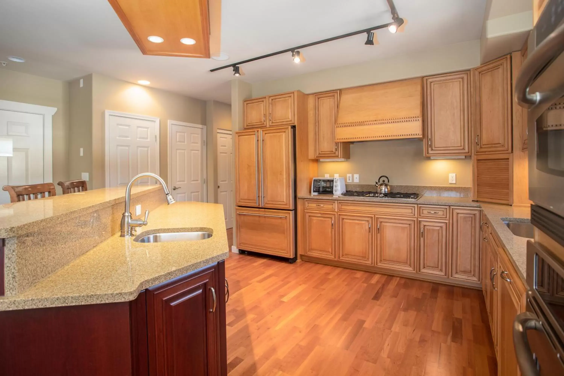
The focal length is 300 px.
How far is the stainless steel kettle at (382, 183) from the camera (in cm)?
380.9
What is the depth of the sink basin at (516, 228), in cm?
218.6
